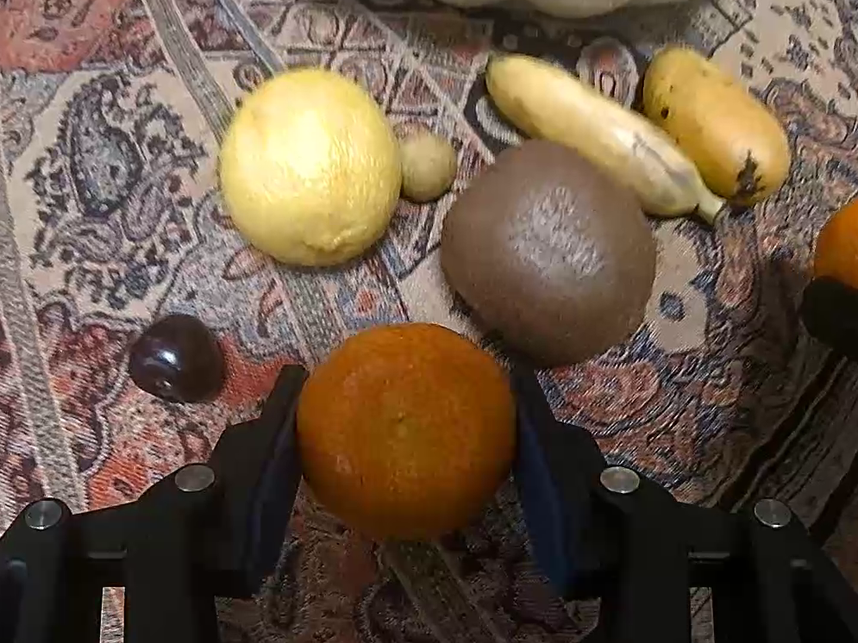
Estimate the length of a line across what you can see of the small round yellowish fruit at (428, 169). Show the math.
Actual size ≈ 2.4 cm
Edge pixels: (426, 130), (431, 201)
Size in pixels = √((431 - 426)² + (201 - 130)²) = 71 px
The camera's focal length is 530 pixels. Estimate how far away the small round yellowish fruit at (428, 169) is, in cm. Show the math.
Distance = focal length · actual size / size in pixels = 530 · 2.4 / 71 = 17.9 cm
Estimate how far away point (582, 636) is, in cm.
11.9
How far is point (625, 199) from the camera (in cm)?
14.0
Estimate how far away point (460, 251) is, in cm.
14.1
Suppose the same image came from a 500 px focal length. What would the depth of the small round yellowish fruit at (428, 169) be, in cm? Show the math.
Distance = focal length · actual size / size in pixels = 500 · 2.4 / 71 = 16.9 cm
